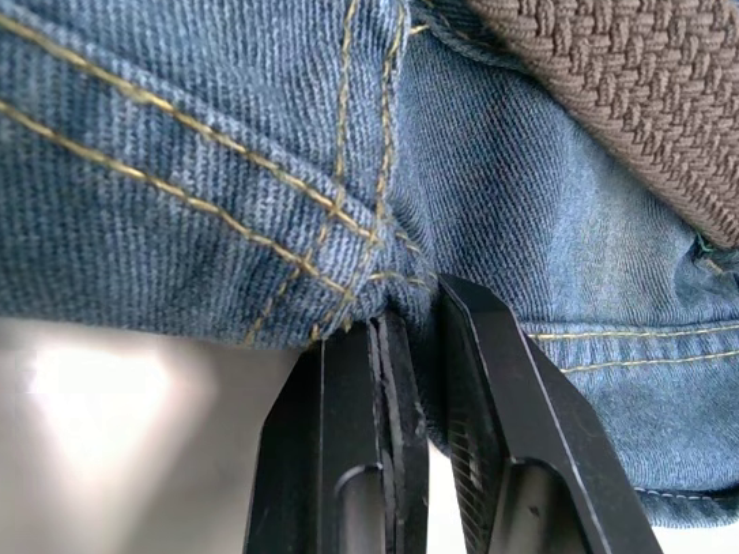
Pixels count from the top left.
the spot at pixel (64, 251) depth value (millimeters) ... 58
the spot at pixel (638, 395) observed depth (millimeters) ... 121
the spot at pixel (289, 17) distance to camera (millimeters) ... 67
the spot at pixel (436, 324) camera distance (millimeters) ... 85
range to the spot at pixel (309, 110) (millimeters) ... 67
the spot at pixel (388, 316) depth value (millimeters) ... 79
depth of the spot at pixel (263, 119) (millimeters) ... 63
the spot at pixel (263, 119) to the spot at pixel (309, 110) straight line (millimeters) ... 7
